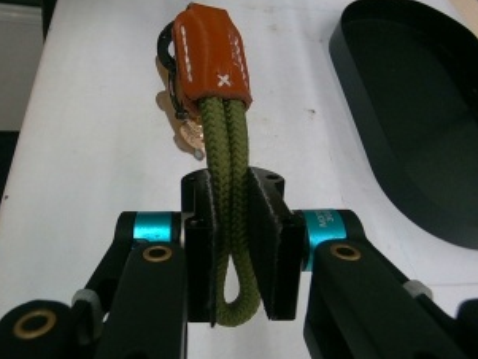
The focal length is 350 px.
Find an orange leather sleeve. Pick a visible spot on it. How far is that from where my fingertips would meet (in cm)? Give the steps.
Where the fingertips would meet: pixel (220, 205), depth ≈ 11.2 cm
Orange leather sleeve: pixel (210, 56), depth ≈ 8.5 cm
Forward = object depth − fingertip depth = 8.5 − 11.2 = -2.7 cm
Right of the fingertips ≈ -0.5 cm
Down from the fingertips ≈ -3.8 cm
Distance = √(forward² + right² + down²) = √((-2.7)² + (-0.5)² + (-3.8)²) = 4.7 cm
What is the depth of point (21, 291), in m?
0.218
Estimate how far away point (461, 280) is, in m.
0.254
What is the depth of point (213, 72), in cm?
8.3
